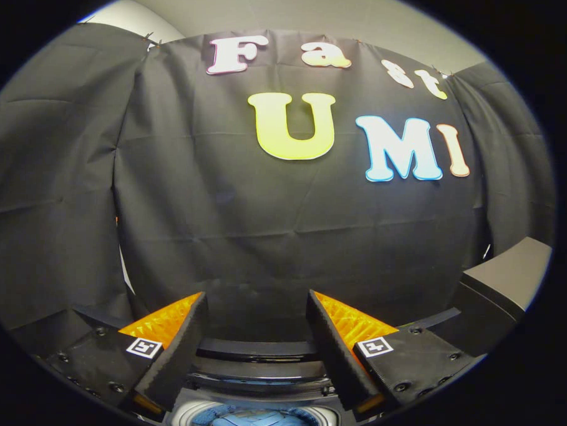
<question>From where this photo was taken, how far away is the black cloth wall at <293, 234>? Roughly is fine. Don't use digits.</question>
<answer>twenty-seven inches</answer>
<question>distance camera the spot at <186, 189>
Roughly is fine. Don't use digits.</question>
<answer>twenty-three inches</answer>
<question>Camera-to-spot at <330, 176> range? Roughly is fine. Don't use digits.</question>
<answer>twenty-seven inches</answer>
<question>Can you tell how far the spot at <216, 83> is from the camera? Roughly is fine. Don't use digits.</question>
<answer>twenty-four inches</answer>
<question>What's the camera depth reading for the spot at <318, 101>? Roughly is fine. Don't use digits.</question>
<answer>twenty-six inches</answer>
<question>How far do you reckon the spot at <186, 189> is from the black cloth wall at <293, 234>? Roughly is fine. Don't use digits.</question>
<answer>fifteen inches</answer>
